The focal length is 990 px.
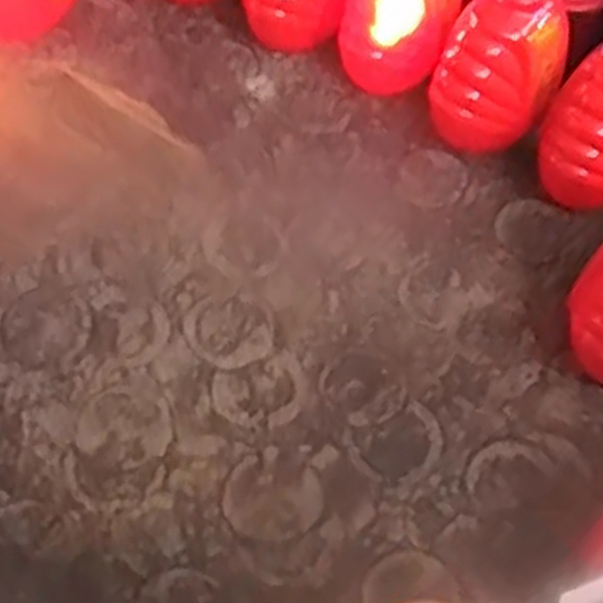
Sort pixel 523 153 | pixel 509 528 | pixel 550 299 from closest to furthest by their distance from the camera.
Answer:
1. pixel 509 528
2. pixel 550 299
3. pixel 523 153

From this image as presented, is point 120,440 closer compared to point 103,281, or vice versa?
point 120,440

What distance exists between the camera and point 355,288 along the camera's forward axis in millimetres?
768

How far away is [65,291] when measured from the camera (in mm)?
768

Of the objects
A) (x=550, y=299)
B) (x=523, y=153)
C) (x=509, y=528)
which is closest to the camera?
(x=509, y=528)

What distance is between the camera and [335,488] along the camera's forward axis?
67.8cm

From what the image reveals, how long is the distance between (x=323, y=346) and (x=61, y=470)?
20.6 centimetres

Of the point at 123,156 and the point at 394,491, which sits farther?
the point at 123,156

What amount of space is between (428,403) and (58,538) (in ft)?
0.89

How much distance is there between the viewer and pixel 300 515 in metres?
0.67

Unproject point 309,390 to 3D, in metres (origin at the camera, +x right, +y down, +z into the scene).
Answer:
(0.006, 0.065, 0.719)

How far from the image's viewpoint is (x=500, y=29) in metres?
0.76

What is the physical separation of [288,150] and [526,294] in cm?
24.2

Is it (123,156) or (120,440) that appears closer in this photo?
(120,440)

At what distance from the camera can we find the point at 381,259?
2.575 ft

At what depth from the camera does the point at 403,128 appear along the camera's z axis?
2.861 ft

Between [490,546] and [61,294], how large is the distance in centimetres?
37.0

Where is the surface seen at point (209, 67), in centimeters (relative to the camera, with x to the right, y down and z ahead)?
(-8.3, -21.3, 90.0)

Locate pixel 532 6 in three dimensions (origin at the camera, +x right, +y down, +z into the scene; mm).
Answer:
(179, -228, 754)

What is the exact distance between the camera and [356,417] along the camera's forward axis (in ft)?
2.33

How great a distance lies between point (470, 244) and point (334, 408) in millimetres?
189

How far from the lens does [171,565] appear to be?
0.65 meters

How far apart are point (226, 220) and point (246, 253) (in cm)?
3.7
